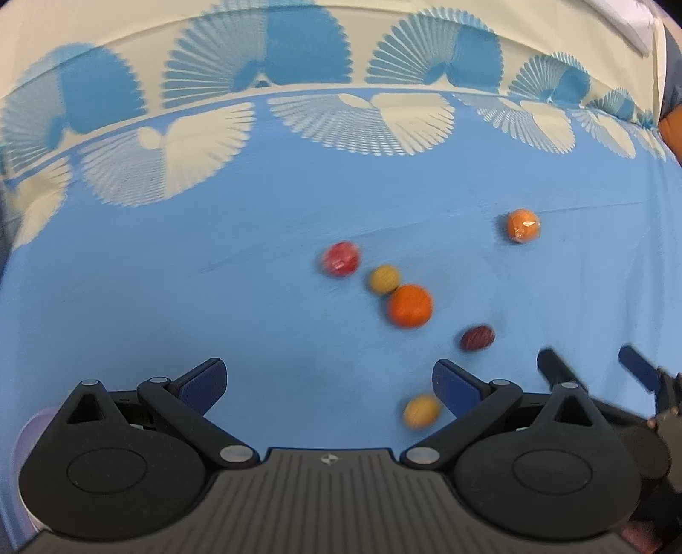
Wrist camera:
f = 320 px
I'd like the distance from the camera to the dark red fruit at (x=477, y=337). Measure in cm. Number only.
25.1
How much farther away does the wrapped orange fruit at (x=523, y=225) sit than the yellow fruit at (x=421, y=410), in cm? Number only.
7.5
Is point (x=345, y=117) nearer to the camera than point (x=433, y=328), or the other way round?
point (x=433, y=328)
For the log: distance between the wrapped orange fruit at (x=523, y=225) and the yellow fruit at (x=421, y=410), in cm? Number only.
22.5
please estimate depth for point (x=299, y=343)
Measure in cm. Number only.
26.0
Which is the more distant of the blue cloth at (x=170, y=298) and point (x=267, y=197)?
point (x=267, y=197)
